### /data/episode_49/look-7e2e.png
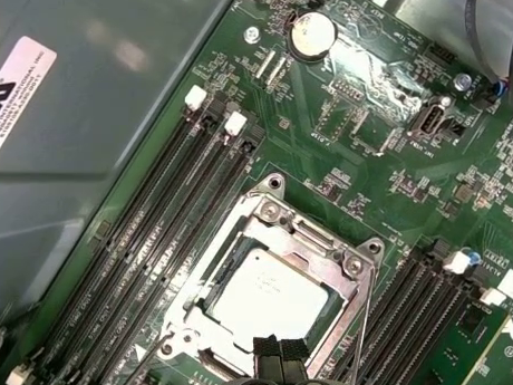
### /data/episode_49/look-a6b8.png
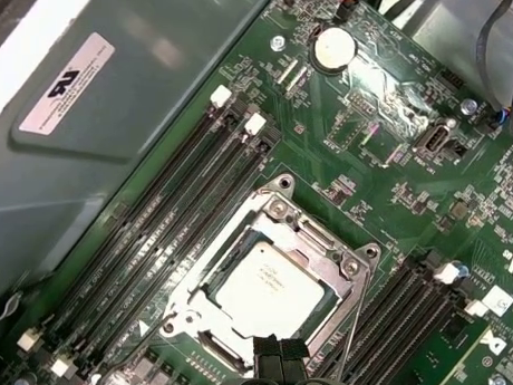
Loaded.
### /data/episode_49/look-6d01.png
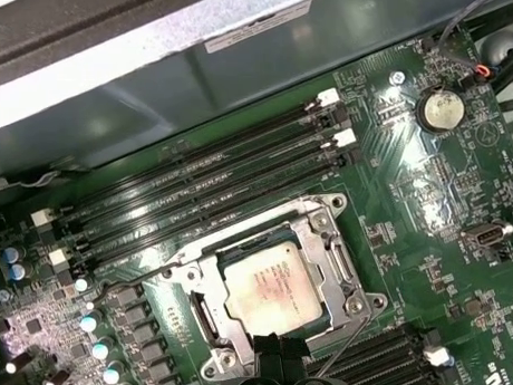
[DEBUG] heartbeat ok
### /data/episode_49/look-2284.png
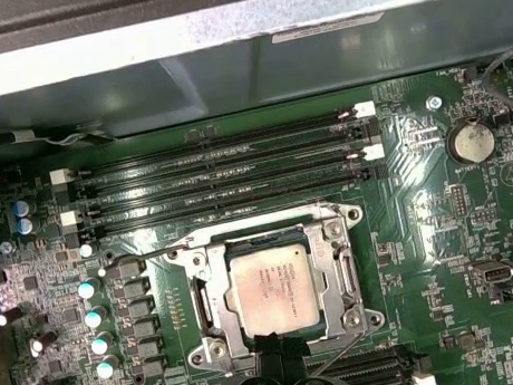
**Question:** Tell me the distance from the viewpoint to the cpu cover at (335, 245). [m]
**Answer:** 0.223 m

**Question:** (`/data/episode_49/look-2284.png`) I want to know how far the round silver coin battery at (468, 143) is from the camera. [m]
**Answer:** 0.219 m

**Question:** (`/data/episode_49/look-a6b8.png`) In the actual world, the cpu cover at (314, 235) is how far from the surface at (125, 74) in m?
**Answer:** 0.121 m

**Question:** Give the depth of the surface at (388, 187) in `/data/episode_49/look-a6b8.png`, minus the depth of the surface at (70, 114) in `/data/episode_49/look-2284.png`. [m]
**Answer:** 0.052 m

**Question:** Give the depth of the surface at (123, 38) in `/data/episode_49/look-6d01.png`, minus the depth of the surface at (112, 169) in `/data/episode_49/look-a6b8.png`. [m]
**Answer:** -0.123 m

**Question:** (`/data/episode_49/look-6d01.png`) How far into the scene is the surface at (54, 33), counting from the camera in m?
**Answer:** 0.074 m

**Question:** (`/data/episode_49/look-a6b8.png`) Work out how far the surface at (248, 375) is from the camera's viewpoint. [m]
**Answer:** 0.219 m

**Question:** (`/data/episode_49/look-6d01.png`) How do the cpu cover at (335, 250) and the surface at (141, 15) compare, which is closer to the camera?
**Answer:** The surface at (141, 15)

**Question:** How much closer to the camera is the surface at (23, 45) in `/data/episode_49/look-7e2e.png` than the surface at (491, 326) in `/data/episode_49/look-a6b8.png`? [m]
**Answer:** 0.135 m

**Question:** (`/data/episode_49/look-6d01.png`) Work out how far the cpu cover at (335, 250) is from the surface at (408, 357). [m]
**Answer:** 0.067 m

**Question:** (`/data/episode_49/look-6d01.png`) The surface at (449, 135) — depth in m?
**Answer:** 0.225 m

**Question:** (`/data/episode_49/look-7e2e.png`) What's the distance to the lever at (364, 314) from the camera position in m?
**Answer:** 0.207 m

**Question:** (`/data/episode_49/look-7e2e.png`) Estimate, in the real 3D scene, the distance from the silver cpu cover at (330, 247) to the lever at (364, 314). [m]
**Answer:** 0.036 m

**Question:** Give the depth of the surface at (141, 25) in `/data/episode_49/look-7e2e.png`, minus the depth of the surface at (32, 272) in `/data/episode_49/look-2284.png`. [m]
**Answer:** -0.088 m

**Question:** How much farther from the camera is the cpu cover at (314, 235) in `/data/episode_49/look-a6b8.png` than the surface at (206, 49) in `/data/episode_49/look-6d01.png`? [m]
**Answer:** 0.099 m

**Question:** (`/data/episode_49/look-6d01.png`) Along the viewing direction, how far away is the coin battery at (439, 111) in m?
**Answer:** 0.219 m

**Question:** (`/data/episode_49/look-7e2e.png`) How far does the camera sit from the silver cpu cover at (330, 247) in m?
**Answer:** 0.202 m

